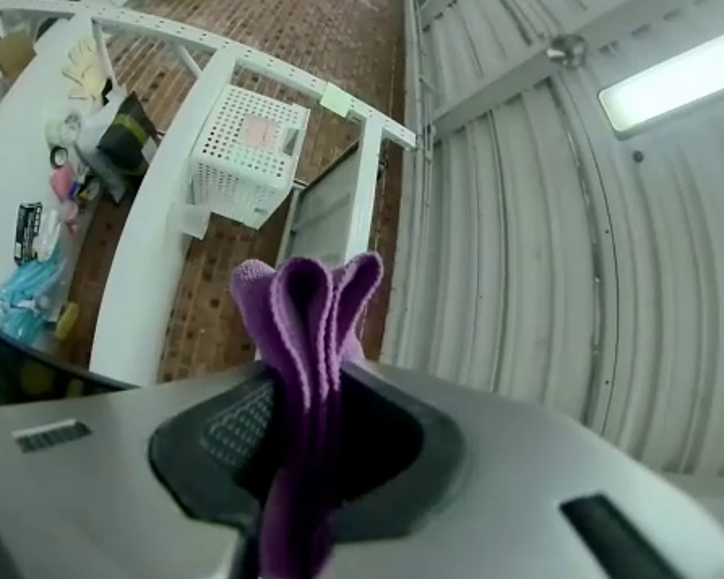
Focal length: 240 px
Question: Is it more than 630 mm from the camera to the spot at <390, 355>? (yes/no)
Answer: Yes

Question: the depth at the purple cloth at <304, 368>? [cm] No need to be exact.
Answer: 9

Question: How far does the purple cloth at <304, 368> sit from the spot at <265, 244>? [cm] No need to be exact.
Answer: 106

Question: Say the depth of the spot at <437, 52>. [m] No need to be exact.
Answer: 1.79

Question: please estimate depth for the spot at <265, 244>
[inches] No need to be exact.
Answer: 41

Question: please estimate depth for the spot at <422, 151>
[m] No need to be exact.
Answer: 1.52

